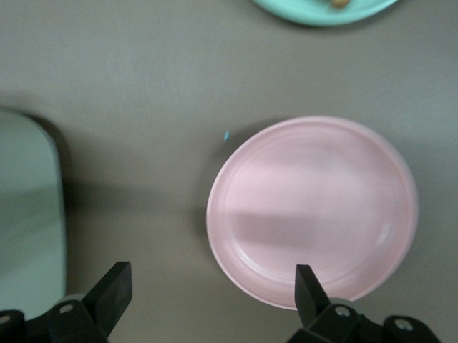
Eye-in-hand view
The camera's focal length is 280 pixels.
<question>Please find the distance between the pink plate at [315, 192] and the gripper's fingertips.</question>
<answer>Roughly 16.7 centimeters.</answer>
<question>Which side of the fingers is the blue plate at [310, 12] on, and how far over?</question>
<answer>Right 8.1 centimeters.</answer>
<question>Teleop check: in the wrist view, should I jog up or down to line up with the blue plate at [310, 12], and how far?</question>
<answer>Up 19.9 centimeters.</answer>
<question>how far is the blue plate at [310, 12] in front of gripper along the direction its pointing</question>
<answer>Roughly 9.8 centimeters.</answer>
